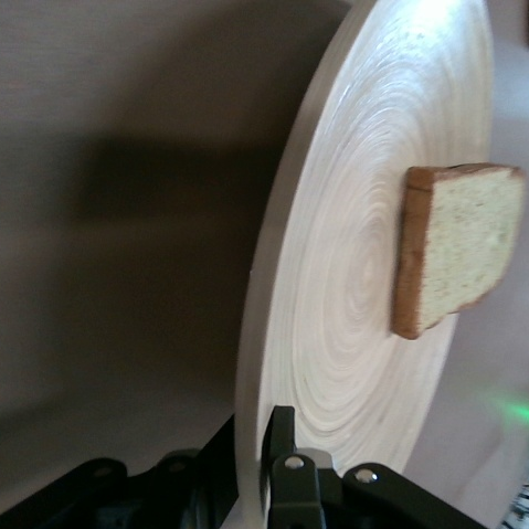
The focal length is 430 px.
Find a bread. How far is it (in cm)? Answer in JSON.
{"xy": [462, 215], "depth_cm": 25.4}
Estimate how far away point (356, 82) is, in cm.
17.0
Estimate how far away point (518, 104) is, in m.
0.42
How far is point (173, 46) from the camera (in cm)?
16.2
